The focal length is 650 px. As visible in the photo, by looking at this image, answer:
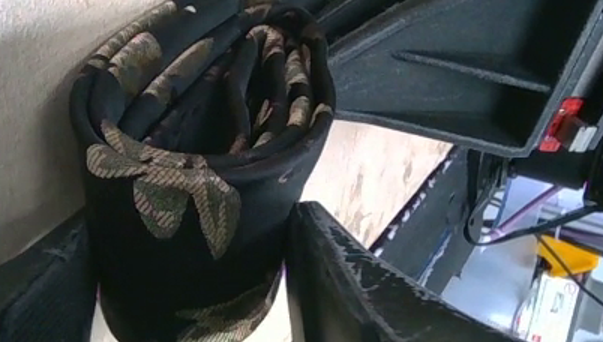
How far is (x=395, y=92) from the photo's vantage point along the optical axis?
0.649 ft

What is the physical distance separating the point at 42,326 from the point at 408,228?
13.26 inches

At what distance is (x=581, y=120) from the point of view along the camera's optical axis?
8.14 inches

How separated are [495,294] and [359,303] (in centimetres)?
64.5

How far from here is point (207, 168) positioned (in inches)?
4.67

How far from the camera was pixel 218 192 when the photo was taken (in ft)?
0.388

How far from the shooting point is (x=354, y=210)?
327 millimetres

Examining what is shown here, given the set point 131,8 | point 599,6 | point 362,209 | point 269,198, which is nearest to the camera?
point 269,198

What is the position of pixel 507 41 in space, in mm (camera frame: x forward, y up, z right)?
(198, 40, 62)

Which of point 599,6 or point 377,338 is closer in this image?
point 377,338

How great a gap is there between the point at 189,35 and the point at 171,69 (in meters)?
0.012

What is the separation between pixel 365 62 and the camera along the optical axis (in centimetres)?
18.8

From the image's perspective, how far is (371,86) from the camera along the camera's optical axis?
0.193m

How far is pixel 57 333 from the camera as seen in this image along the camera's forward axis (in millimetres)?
88

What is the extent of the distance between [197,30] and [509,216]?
479 mm

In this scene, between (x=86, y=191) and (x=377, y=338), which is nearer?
(x=377, y=338)

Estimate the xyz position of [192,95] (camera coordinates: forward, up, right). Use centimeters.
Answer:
(15.8, 1.9, -2.7)

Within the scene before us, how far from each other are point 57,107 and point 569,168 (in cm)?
47.0

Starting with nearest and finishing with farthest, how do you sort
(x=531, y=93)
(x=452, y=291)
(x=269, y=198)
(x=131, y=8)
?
(x=269, y=198) < (x=131, y=8) < (x=531, y=93) < (x=452, y=291)

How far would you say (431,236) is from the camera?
45.4 centimetres

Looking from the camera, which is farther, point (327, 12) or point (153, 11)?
point (327, 12)

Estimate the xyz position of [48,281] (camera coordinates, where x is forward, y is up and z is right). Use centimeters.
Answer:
(9.6, -1.7, -3.8)

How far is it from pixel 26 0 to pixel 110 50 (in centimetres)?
2.4
